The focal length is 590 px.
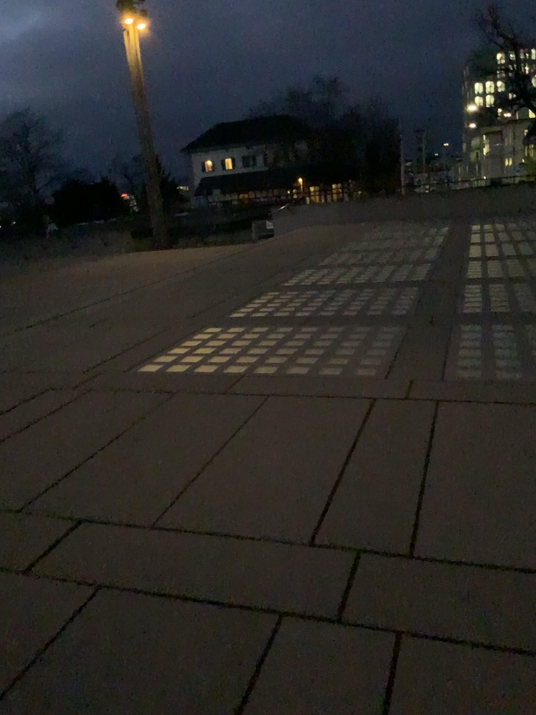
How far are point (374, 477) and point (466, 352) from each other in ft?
7.05

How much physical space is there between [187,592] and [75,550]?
2.06ft

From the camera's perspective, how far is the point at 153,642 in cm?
199

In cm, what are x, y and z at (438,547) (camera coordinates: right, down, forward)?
(66, 77, 231)

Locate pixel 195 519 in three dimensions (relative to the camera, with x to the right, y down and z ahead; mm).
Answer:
(-324, 771, 2703)

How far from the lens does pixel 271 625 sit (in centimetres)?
201

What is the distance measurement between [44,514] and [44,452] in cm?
79

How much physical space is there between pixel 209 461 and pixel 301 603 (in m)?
1.30

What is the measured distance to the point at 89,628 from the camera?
2.09 m

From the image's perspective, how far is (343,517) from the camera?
2.59 meters

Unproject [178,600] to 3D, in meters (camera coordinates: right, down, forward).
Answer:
(-0.32, 0.92, 2.18)

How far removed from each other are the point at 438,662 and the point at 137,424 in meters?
2.56

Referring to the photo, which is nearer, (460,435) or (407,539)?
(407,539)

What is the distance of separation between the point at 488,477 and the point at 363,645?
121cm

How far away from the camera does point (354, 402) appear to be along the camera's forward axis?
3.92 metres

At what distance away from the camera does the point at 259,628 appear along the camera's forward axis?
2.00 metres

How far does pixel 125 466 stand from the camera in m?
3.31

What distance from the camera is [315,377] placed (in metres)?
4.51

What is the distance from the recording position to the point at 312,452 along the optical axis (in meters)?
3.27
